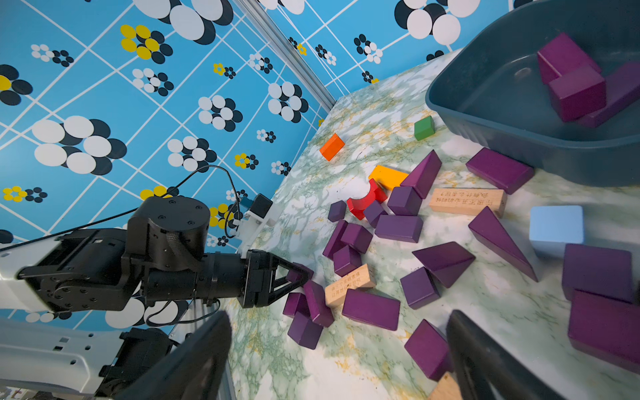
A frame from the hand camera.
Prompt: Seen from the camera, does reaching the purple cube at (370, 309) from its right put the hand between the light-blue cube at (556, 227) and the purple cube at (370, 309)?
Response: Yes

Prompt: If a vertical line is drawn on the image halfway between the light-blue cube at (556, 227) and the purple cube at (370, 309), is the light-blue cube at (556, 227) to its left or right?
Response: Right

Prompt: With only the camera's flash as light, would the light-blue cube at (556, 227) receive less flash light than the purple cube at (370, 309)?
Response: No

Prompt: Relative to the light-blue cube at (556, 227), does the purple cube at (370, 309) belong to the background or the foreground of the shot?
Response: The background

